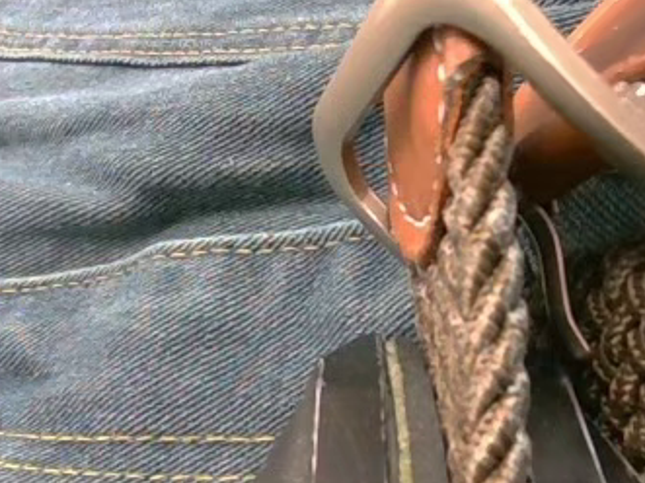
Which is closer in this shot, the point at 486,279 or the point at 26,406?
the point at 486,279

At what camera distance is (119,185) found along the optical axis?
15.2 centimetres

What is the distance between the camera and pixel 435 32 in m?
0.07

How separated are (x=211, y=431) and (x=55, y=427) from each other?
2.9 cm

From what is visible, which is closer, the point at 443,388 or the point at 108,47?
the point at 443,388

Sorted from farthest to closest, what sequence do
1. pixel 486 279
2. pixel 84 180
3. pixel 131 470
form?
pixel 84 180
pixel 131 470
pixel 486 279

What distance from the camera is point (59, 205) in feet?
0.52

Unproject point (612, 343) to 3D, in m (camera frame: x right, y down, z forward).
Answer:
(0.029, 0.010, 0.075)

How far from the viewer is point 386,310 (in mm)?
112

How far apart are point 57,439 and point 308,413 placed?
6.8 cm

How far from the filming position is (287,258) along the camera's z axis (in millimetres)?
125

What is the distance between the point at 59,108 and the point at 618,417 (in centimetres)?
14.5

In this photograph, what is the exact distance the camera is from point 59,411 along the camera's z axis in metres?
0.13

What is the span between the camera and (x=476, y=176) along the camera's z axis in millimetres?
64

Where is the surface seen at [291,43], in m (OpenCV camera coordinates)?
(-0.006, -0.041, 0.166)

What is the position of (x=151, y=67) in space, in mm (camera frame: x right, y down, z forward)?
(-39, -39, 183)

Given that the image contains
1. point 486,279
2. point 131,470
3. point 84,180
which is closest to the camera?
point 486,279

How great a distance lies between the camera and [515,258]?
63 millimetres

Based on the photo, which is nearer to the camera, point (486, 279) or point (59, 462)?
point (486, 279)

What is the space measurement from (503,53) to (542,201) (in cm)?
2.0

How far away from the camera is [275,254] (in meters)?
0.13

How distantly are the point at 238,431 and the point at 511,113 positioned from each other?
6.5 cm

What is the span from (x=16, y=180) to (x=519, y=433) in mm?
138
